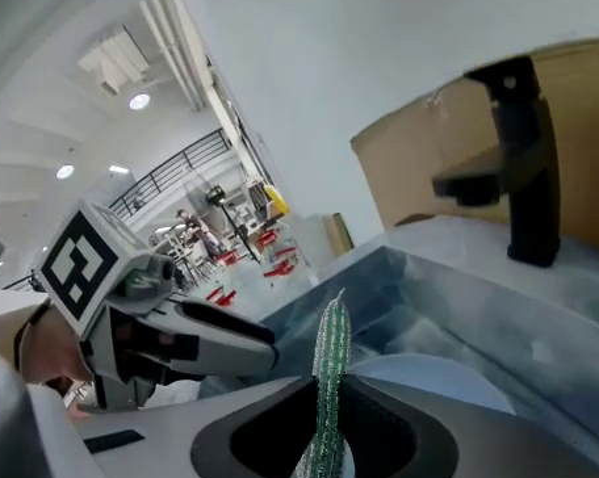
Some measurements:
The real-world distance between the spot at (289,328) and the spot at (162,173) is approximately 505.5 centimeters.
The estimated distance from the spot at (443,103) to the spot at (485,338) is 32.4 centimeters.
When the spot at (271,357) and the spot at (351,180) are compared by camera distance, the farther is the spot at (351,180).
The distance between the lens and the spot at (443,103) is 21.8 centimeters.
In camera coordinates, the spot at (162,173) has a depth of 404.6 centimeters.
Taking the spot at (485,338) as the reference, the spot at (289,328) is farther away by 14.5 centimeters.
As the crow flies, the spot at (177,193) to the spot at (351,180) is 462.5 centimeters.
